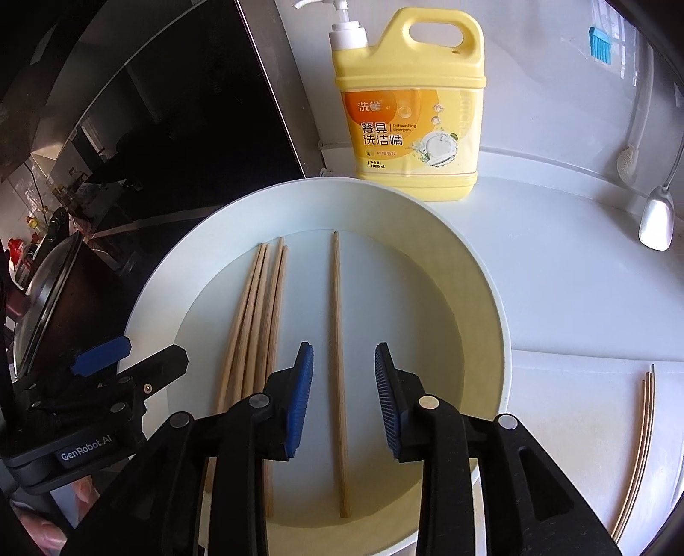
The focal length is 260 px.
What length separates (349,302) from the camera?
20.8cm

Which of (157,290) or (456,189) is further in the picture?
(456,189)

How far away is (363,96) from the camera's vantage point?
183 millimetres

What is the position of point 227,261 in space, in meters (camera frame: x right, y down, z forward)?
(-0.122, -0.032, 0.257)

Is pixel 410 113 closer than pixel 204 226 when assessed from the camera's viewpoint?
Yes

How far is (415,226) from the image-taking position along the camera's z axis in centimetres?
18.8

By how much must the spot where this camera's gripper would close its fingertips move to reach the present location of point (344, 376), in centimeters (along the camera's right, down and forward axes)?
(-0.1, 2.2, 4.9)

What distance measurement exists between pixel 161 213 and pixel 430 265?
0.48 metres

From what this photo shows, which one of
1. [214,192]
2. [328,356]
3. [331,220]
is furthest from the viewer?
[214,192]

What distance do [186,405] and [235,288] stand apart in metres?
0.12

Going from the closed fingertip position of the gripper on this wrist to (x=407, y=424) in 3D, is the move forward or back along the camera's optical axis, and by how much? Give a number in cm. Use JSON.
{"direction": "back", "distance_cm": 5.7}

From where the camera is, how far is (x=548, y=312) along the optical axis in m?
0.18

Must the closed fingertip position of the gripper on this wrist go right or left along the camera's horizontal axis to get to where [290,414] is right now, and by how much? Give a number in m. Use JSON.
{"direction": "left", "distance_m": 0.018}

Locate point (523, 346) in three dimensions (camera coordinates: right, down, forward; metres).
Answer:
(0.145, 0.044, 0.174)

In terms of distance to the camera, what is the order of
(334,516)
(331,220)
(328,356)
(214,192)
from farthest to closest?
1. (214,192)
2. (331,220)
3. (328,356)
4. (334,516)

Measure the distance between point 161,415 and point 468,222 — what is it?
359mm

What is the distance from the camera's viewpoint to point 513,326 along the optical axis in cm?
18.7

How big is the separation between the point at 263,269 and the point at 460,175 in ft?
0.73

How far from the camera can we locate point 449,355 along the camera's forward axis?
0.17 metres

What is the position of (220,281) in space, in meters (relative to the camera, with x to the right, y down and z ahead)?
(-0.126, -0.011, 0.249)

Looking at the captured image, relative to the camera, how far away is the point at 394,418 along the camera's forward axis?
2.94 inches

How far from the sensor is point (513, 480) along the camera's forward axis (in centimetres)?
4.2

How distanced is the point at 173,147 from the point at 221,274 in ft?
0.69

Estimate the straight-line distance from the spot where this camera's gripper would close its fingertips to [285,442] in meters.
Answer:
0.07

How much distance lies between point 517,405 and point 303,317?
7.14 inches

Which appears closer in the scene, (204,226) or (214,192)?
(204,226)

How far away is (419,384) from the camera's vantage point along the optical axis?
0.288 ft
